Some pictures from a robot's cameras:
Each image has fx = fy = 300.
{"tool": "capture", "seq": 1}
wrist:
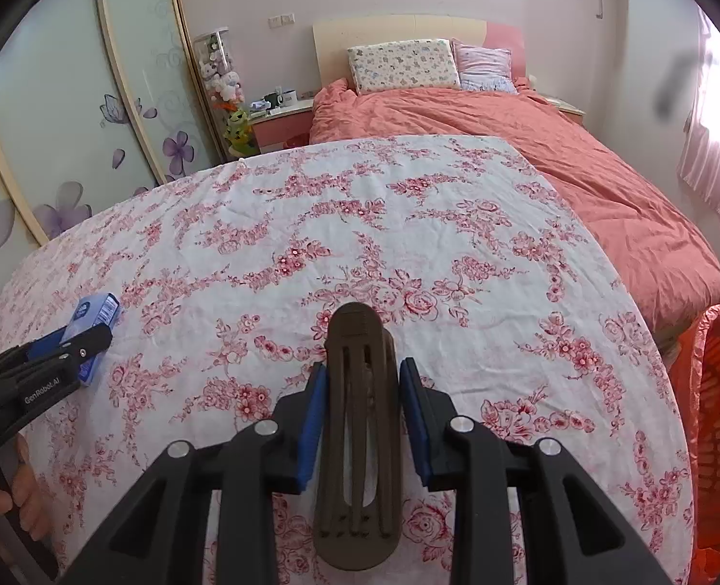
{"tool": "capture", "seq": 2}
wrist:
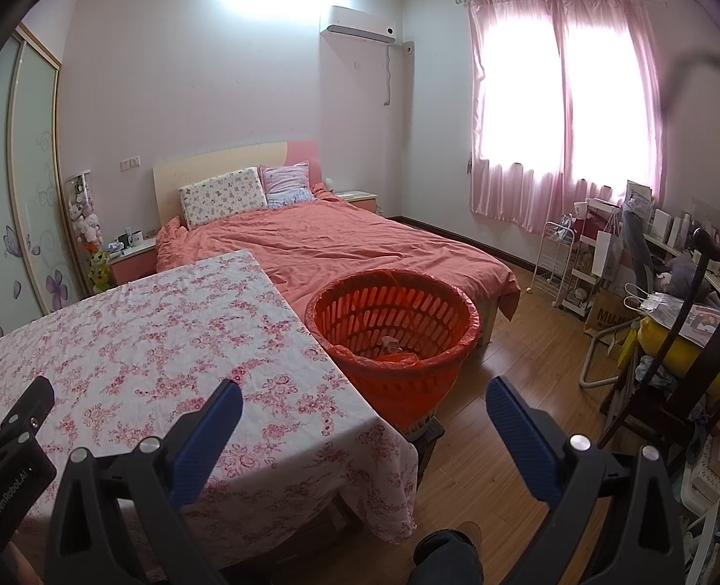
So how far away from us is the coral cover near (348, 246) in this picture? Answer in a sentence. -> From the viewpoint of this photo, the coral cover near (348, 246) is 144.8 centimetres away.
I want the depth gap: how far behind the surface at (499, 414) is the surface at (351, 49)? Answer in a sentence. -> The extra depth of the surface at (351, 49) over the surface at (499, 414) is 219.3 centimetres.
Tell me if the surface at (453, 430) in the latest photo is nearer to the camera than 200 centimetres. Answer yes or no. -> yes
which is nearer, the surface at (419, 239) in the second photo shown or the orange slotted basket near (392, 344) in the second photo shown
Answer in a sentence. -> Between the surface at (419, 239) in the second photo shown and the orange slotted basket near (392, 344) in the second photo shown, the lens is nearest to the orange slotted basket near (392, 344) in the second photo shown.
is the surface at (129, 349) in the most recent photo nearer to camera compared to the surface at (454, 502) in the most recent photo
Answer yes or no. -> yes
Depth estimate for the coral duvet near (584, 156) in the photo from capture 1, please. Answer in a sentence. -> The coral duvet near (584, 156) in the photo from capture 1 has a depth from the camera of 84.6 centimetres.
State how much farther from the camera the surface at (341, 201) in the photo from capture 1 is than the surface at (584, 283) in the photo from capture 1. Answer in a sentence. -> The camera's distance to the surface at (341, 201) in the photo from capture 1 is greater than its distance to the surface at (584, 283) in the photo from capture 1 by 7.8 centimetres.
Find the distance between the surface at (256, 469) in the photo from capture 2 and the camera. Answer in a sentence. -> The distance from the camera to the surface at (256, 469) in the photo from capture 2 is 21.9 centimetres.
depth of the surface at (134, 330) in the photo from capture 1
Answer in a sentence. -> In camera coordinates, the surface at (134, 330) in the photo from capture 1 has a depth of 16.3 centimetres.
